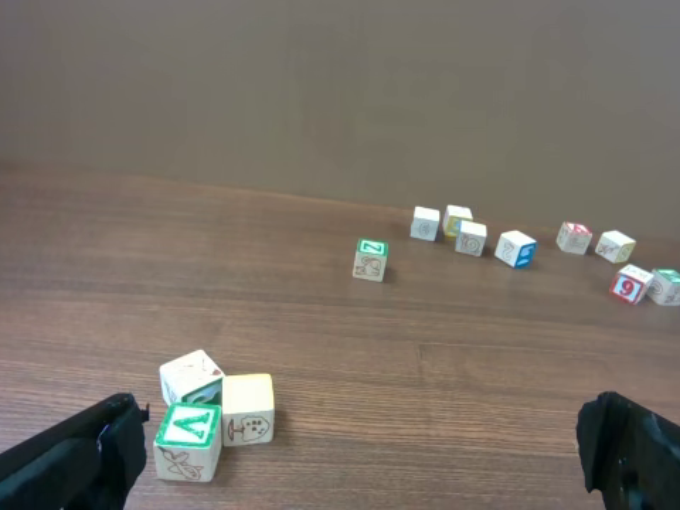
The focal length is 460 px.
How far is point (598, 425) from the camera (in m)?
0.092
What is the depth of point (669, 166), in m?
0.609
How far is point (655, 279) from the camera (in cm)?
50.5
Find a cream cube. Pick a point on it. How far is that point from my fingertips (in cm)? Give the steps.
Where the fingertips would meet: at (364, 418), depth ≈ 9.5 cm
Cream cube: at (247, 390), depth ≈ 28.0 cm
Ahead = object depth - fingertip depth = 28.0 - 9.5 = 18.5 cm
Right of the fingertips ≈ -7.3 cm
Down from the fingertips ≈ 4.8 cm
Straight-line distance = √(ahead² + right² + down²) = √(18.5² + (-7.3)² + 4.8²) = 20.5 cm
